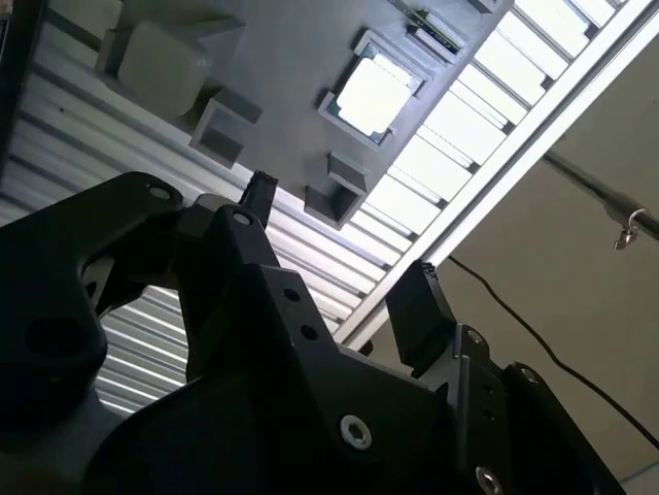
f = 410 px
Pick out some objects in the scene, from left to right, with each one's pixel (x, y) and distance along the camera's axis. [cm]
gray plastic block: [113, 44]; 24.7 cm
gray plastic block: [220, 39]; 22.1 cm
gray plastic block: [227, 122]; 30.8 cm
gray plastic block: [330, 97]; 28.9 cm
gray plastic block: [335, 208]; 32.7 cm
gray plastic block: [452, 52]; 26.4 cm
metal rod: [618, 205]; 47.8 cm
metal hook: [628, 235]; 47.2 cm

